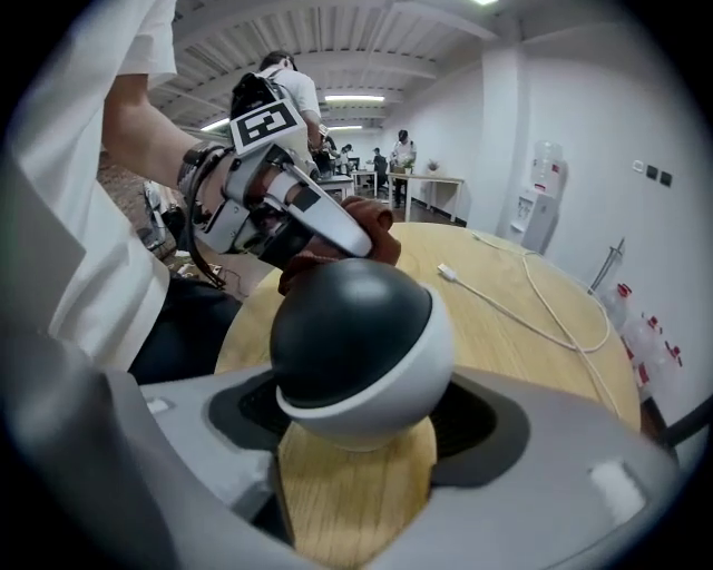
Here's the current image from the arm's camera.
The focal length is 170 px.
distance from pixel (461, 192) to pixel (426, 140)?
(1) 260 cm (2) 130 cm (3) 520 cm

2

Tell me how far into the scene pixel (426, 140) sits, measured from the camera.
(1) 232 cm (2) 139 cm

1

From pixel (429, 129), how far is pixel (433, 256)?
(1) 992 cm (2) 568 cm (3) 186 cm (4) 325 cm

4

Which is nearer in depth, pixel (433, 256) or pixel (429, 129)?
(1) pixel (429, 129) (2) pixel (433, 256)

2

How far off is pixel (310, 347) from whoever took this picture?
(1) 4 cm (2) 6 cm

2

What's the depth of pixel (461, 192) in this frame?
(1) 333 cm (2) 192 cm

2

